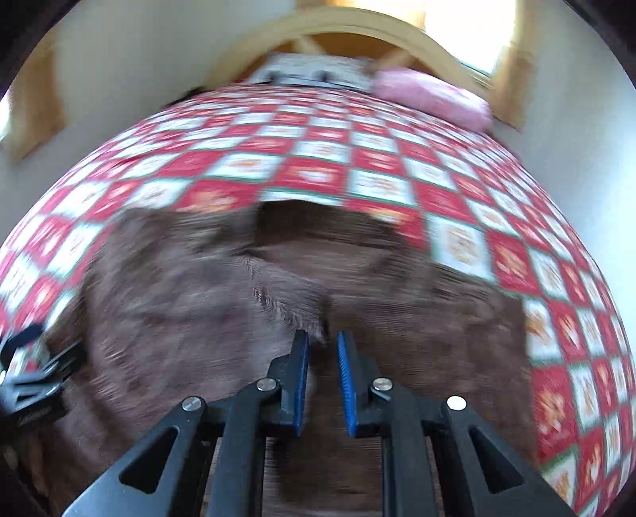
[request] i need the depth for the spot at column 460, row 344
Answer in cm. Return JSON.
[reply] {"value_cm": 15.3}
[request] i need the depth for the spot at column 197, row 80
Answer in cm. Return JSON.
[reply] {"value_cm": 113.9}
[request] i need the depth for the spot at column 248, row 189
Answer in cm. Return JSON.
[reply] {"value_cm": 26.2}
[request] i need the depth for the spot at column 119, row 196
Answer in cm. Return JSON.
[reply] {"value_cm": 24.8}
[request] i need the depth for the spot at column 320, row 124
Answer in cm. Return JSON.
[reply] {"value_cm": 47.7}
[request] i need the depth for the spot at column 226, row 181
Answer in cm. Return JSON.
[reply] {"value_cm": 26.8}
[request] What's the depth to the spot at column 218, row 203 in cm? Return JSON.
[reply] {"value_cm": 24.0}
[request] How far would I have to move to get from the spot at column 119, row 196 to the spot at column 218, row 203 in a straight line in cm? Return JSON.
[reply] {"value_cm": 18.0}
